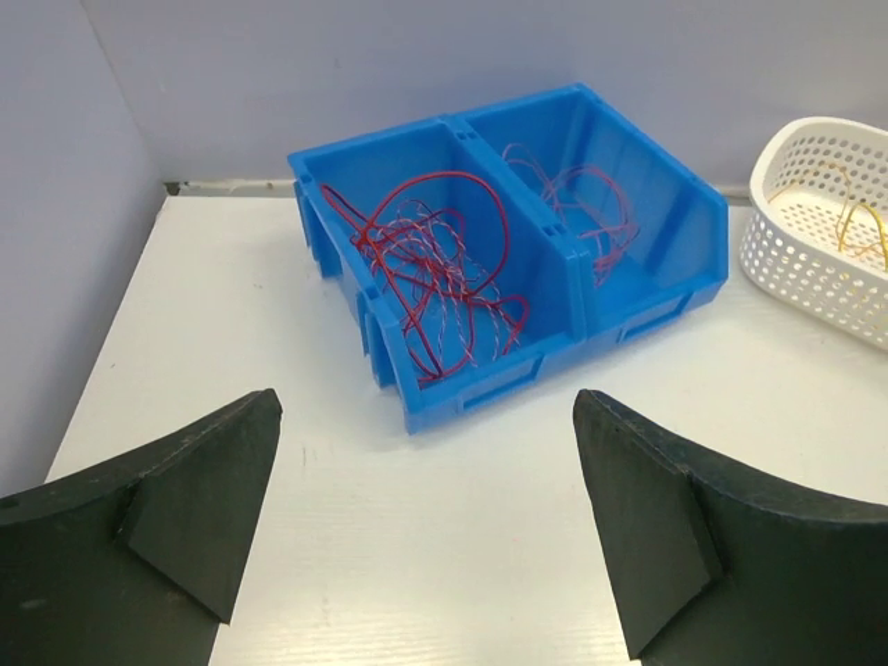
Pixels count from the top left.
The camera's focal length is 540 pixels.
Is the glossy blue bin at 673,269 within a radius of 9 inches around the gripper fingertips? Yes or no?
No

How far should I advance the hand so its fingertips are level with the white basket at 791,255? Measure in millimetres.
268

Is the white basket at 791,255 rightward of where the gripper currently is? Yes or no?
Yes

